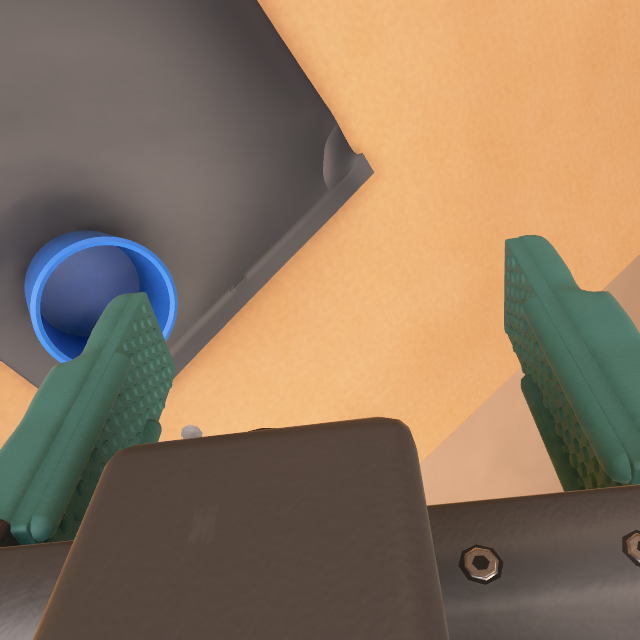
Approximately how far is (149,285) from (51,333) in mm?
56

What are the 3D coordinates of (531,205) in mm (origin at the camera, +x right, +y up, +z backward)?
(187, 101, -507)

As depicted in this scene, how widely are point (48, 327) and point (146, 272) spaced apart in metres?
0.057

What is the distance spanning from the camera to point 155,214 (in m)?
0.333

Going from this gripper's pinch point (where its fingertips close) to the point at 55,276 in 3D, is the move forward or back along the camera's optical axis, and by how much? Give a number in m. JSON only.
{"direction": "forward", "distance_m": 0.154}

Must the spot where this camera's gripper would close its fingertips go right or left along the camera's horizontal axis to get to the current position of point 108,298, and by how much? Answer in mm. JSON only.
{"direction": "left", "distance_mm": 124}

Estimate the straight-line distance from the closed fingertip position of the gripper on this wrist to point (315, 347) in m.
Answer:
0.264

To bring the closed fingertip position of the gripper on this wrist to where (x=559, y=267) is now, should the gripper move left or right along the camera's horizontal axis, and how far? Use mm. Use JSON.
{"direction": "right", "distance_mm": 52}

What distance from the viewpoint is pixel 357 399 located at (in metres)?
0.453

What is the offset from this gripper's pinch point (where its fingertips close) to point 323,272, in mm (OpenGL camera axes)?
(0, 31, -253)

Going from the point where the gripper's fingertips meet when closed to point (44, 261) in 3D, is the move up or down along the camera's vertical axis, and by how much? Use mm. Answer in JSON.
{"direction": "up", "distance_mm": 24}

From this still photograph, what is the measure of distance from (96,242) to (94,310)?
0.071 metres

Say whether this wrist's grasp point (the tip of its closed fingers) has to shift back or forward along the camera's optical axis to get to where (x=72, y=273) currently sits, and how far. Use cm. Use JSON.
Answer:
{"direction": "forward", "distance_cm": 15.8}

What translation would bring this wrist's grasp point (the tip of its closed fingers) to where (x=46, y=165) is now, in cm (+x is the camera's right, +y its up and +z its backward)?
(-14.3, 7.7, -13.7)

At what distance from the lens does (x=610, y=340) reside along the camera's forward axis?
0.106m

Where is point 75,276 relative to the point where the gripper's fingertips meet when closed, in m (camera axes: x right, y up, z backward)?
(-0.138, 0.021, -0.159)

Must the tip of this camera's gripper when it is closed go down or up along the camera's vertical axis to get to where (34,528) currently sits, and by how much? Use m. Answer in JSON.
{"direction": "down", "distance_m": 0.038}

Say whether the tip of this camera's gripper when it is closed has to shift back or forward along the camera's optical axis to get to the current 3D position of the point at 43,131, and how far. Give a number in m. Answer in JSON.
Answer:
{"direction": "forward", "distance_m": 0.130}

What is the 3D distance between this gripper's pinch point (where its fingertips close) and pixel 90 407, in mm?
67

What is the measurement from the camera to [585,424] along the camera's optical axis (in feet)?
0.308
